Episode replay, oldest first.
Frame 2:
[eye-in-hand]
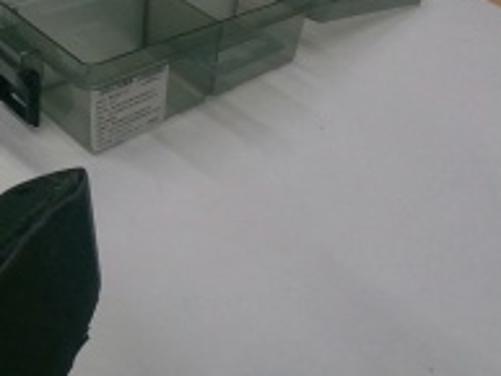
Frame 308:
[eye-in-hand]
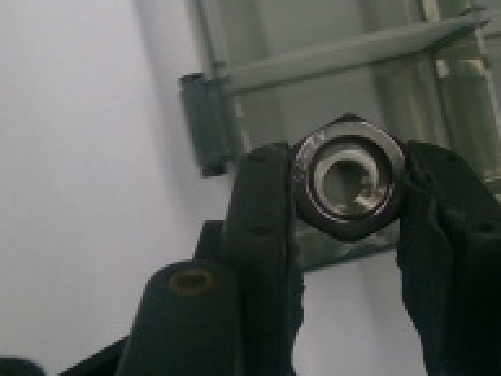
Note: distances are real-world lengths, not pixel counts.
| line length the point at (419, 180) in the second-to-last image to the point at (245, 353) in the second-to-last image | 116 mm |
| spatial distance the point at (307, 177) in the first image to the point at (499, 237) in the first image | 83 mm |
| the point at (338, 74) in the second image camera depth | 168 mm |
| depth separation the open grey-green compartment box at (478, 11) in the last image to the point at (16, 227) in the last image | 44 mm |
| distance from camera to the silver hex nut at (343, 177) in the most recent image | 87 mm |
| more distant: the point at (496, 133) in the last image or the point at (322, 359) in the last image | the point at (322, 359) in the last image |
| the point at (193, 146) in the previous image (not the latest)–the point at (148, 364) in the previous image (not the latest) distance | 98 mm |
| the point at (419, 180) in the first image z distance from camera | 244 mm |
